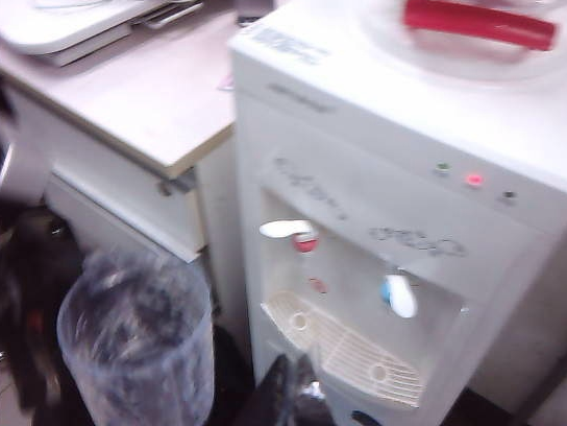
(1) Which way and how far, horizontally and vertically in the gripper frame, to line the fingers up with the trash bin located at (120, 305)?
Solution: left by 4.5 inches, then down by 4.8 inches
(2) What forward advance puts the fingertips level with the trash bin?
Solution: 5.0 inches
